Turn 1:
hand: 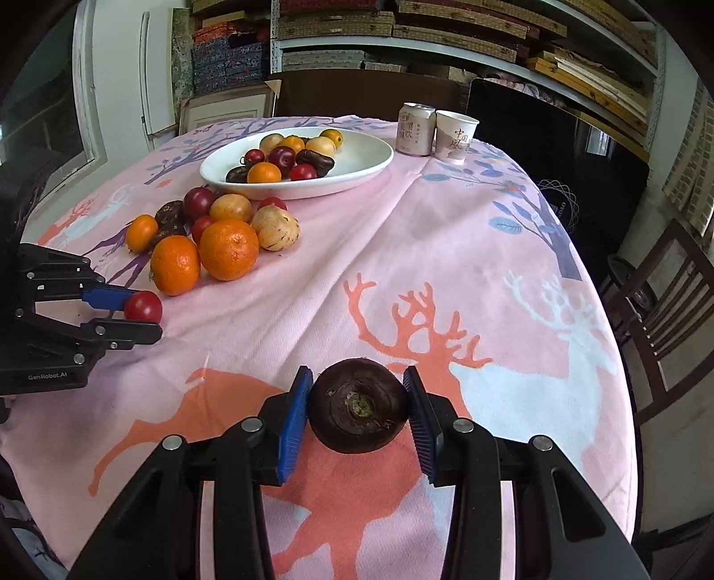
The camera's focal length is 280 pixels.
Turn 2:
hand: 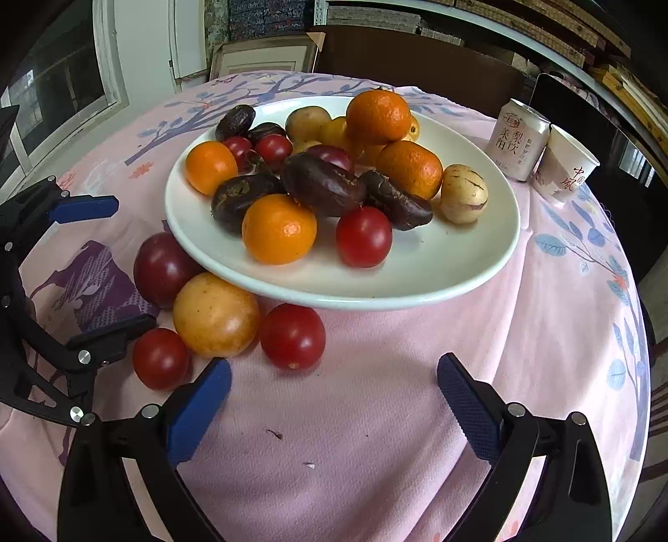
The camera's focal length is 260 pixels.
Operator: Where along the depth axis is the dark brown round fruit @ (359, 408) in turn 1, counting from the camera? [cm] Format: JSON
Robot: {"result_cm": 10.3}
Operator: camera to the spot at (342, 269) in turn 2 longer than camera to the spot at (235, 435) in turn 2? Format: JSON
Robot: {"result": true}
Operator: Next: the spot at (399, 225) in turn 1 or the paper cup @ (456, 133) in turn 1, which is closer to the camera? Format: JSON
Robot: {"result": "spot at (399, 225) in turn 1"}
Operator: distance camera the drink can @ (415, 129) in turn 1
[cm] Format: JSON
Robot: {"result_cm": 37.4}
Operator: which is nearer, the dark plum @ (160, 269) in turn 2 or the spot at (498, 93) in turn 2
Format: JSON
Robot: {"result": "dark plum @ (160, 269) in turn 2"}
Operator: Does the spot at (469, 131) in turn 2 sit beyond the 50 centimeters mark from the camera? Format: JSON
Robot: {"result": false}
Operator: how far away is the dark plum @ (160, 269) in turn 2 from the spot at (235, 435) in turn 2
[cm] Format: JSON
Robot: {"result_cm": 8.7}
